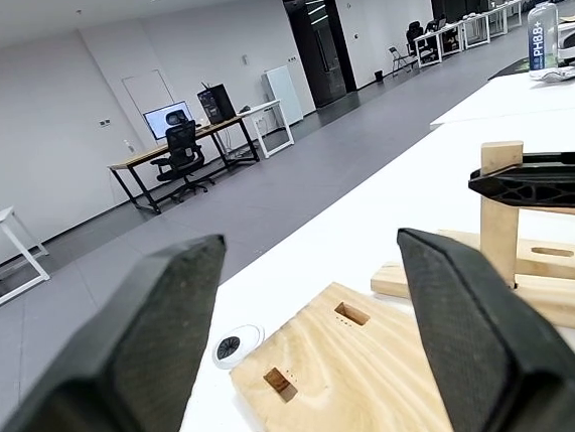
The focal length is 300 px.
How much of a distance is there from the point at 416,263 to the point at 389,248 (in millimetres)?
339

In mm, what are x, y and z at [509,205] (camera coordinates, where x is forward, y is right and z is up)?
(212, 153, 7)

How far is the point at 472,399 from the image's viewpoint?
0.193 feet

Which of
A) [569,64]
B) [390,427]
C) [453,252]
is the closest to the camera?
[453,252]

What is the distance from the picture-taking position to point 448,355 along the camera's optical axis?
0.223ft

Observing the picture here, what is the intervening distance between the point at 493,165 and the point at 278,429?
0.223 m

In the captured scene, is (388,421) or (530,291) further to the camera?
(530,291)

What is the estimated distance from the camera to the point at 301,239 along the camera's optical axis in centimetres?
51.8

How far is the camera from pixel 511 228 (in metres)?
0.224

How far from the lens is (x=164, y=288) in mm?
65

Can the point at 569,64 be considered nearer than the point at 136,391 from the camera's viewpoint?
No

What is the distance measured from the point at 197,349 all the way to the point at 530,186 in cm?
21.3

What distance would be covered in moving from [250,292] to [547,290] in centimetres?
32.2

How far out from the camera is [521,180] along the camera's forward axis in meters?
0.191

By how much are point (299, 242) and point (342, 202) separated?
140 millimetres

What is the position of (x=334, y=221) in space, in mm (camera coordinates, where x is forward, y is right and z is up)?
(535, 84, -9)

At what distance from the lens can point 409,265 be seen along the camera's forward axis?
8.8cm

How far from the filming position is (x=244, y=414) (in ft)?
0.791

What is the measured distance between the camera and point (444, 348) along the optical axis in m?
0.070

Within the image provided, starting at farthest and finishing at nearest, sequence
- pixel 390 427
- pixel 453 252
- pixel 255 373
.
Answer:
pixel 255 373
pixel 390 427
pixel 453 252

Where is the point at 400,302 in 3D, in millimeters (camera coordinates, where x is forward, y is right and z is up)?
(289, 108, -83)

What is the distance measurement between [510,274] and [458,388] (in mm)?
224

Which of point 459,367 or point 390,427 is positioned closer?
point 459,367
